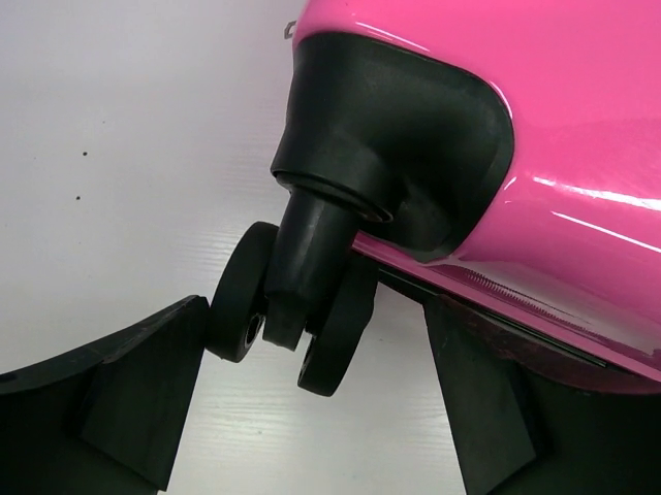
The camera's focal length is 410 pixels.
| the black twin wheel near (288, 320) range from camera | 13.4 cm. |
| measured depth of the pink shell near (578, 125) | 10.6 cm. |
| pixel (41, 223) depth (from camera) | 33.3 cm. |
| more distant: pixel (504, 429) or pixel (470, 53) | Pixel (470, 53). |
